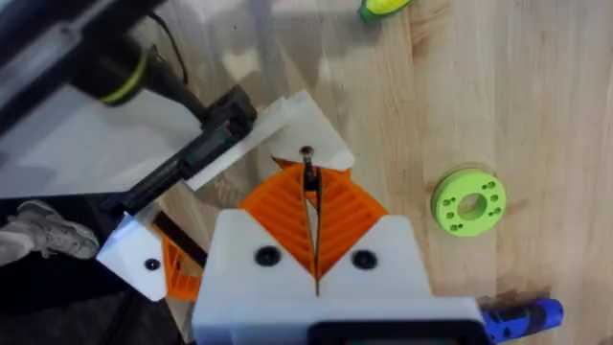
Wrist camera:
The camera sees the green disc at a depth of 445 mm.
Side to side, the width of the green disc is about 91 mm.
